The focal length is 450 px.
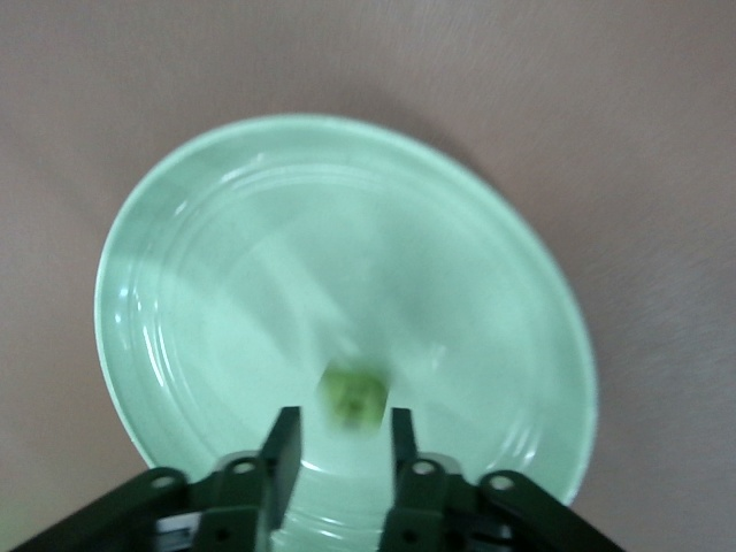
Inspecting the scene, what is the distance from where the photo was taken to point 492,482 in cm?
10.9

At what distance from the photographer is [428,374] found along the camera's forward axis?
179 mm

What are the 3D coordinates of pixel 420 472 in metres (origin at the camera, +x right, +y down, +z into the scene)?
(0.013, 0.050, 0.116)

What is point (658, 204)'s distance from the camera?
0.469 feet

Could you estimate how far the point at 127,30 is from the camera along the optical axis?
6.78 inches

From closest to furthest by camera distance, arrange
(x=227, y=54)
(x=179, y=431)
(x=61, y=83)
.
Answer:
(x=227, y=54), (x=61, y=83), (x=179, y=431)

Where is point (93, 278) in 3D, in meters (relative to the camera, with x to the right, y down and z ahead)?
(-0.137, -0.001, 0.218)

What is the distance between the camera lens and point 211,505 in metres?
0.101

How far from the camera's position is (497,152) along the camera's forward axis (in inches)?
5.94

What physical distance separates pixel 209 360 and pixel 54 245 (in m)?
0.098

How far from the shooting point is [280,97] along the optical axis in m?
0.165

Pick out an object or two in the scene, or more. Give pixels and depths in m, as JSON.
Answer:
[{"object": "blurred green letter", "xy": [353, 397], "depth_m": 0.179}]

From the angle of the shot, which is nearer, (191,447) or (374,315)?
(374,315)

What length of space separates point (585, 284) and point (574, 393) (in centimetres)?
3.8

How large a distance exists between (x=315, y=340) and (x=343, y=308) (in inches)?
0.81

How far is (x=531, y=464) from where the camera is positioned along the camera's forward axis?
0.555ft

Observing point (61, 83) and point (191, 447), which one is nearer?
point (61, 83)

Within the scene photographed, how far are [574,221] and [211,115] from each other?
14.1 cm
